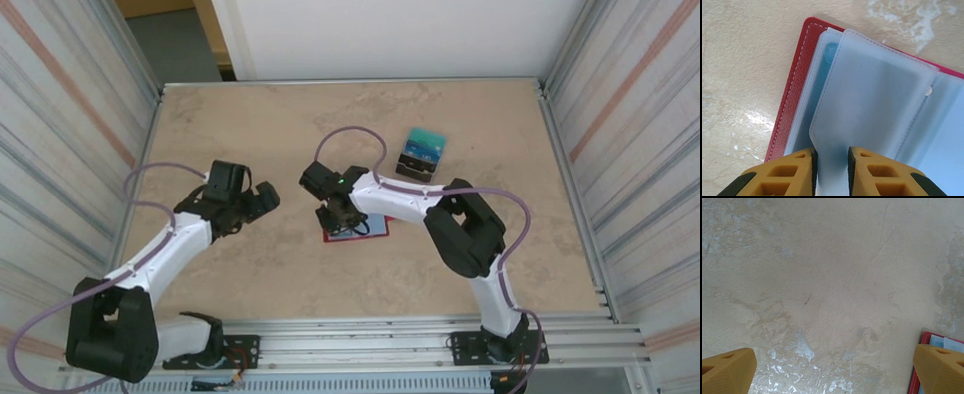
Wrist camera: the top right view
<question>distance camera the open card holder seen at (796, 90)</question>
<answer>Estimated at 0.100 m.</answer>
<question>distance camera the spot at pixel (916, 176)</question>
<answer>Estimated at 0.061 m.</answer>
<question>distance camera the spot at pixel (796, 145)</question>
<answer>Estimated at 0.105 m.</answer>
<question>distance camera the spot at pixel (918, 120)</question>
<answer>Estimated at 0.103 m.</answer>
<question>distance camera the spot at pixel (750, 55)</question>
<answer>Estimated at 0.098 m.</answer>
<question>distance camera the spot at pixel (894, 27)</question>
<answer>Estimated at 0.092 m.</answer>
